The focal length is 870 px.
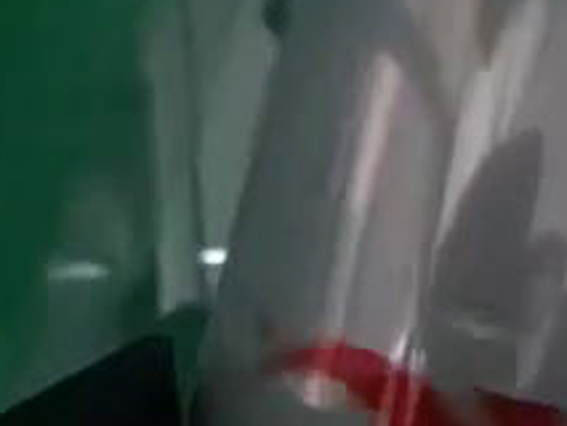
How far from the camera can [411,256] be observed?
0.09 meters

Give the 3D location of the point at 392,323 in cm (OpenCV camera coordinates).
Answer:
(1.1, 1.1, 8.8)

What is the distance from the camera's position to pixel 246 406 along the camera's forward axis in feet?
0.31

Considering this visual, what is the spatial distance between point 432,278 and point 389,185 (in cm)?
1.1

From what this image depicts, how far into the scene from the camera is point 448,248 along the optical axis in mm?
88

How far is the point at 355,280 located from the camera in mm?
89

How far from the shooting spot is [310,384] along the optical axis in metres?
0.09

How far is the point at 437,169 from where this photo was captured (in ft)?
0.29

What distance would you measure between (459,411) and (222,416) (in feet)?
0.09

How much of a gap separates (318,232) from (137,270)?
8.7 centimetres

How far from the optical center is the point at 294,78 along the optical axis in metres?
0.10

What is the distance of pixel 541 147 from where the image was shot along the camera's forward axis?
0.09 metres

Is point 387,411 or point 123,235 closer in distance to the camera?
point 387,411

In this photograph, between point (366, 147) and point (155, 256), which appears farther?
point (155, 256)

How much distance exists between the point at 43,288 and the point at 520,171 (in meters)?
0.12

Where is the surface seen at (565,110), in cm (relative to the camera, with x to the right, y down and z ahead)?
(2.9, -1.1, 8.7)
